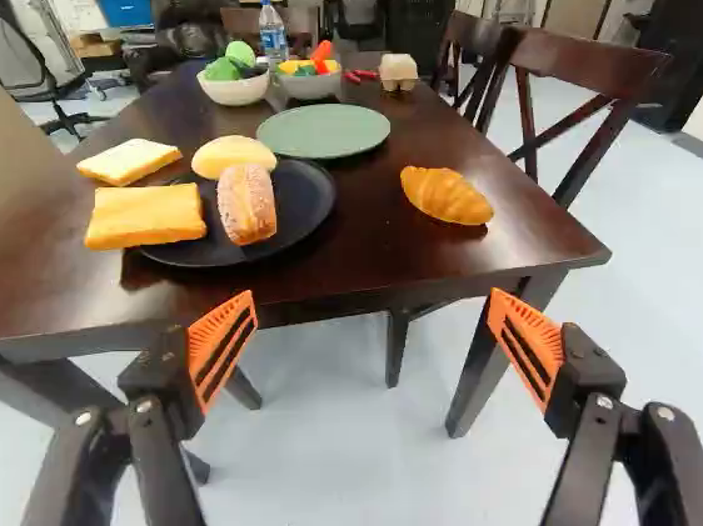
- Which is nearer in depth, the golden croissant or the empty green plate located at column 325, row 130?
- The golden croissant
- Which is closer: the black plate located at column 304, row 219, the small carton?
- The black plate
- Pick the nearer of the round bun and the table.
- The table
